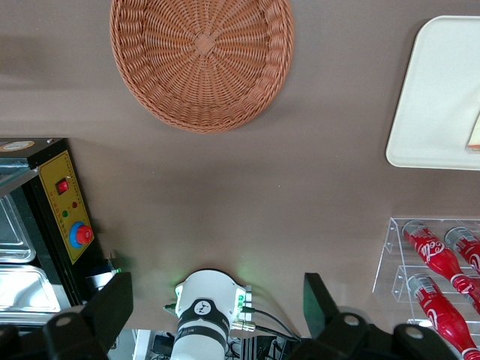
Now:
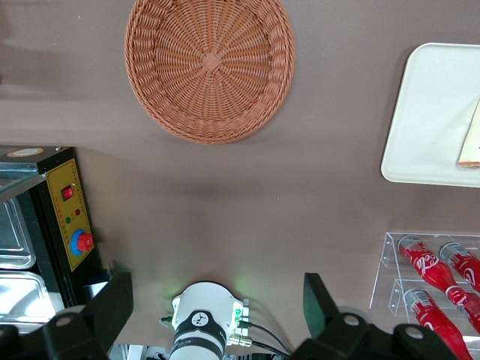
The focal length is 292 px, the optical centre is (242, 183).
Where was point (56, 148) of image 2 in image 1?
[47, 141]
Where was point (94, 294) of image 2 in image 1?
[96, 285]
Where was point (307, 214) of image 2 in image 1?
[309, 202]
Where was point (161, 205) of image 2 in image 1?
[159, 195]
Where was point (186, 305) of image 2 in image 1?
[189, 293]
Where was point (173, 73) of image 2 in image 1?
[164, 57]
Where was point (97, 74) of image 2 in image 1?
[84, 61]
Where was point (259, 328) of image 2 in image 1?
[262, 313]
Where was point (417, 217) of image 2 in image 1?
[423, 202]
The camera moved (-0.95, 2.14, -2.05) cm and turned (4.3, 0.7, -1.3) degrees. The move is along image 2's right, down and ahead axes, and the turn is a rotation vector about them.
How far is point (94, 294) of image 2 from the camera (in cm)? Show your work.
Match in image 1: (96, 285)
Lens distortion: small
With the camera's turn undone = (96, 285) rotated by (-4.3, -0.7, 1.3) degrees = (84, 307)
Shift in y = 307 − 294 = 13 px
Pixels from centre = 307 − 183 = 124 px
Depth = (focal length × move down − pixels from centre × move ahead) ÷ shift = (292 × 2.14 − 124 × (-2.05)) ÷ 13 = (624.88 − (-254.2)) ÷ 13 = 879.08 ÷ 13 = 67.6 cm
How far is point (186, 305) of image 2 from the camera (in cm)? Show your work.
Match in image 1: (189, 293)
Lens distortion: small
With the camera's turn undone = (189, 293) rotated by (-4.3, -0.7, 1.3) degrees = (181, 318)
Shift in y = 318 − 305 = 13 px
Pixels from centre = 318 − 183 = 135 px
Depth = (focal length × move down − pixels from centre × move ahead) ÷ shift = (292 × 2.14 − 135 × (-2.05)) ÷ 13 = (624.88 − (-276.75)) ÷ 13 = 901.63 ÷ 13 = 69.4 cm
